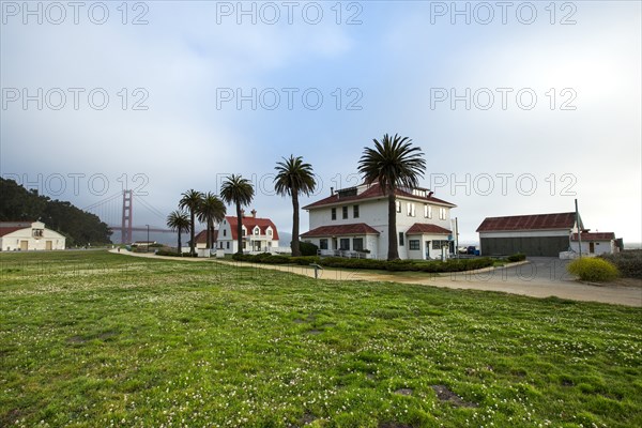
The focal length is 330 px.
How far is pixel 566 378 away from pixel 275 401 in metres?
4.97

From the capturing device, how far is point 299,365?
603 cm

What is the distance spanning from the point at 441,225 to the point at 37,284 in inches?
1760

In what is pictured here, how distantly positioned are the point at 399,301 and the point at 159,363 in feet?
29.1

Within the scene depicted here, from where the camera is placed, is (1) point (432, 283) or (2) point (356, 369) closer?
(2) point (356, 369)

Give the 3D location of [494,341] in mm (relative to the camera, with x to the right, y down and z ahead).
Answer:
(3976, 2924, 7441)

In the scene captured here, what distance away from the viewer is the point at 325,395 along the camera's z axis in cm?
486

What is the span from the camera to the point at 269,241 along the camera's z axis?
77.7 m

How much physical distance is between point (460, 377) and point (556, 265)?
33446mm

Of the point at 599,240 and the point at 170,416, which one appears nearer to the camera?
the point at 170,416

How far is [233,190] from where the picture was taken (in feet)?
164

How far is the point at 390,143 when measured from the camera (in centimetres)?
3281

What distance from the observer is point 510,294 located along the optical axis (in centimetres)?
1462

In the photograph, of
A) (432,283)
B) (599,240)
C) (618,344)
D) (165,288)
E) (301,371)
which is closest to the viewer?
(301,371)

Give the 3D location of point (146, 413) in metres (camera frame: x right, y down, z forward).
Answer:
(-2.35, 2.68, 4.36)

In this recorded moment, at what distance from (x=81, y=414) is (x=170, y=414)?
1.23 meters

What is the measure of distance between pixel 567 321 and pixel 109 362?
11.8m

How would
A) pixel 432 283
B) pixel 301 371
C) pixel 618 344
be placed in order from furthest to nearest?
pixel 432 283 → pixel 618 344 → pixel 301 371

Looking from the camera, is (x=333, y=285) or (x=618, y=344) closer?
(x=618, y=344)

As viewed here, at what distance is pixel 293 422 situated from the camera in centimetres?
421

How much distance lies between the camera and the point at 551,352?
679cm

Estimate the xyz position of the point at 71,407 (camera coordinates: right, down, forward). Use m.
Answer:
(-3.48, 2.69, 4.54)

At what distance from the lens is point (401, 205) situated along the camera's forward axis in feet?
135
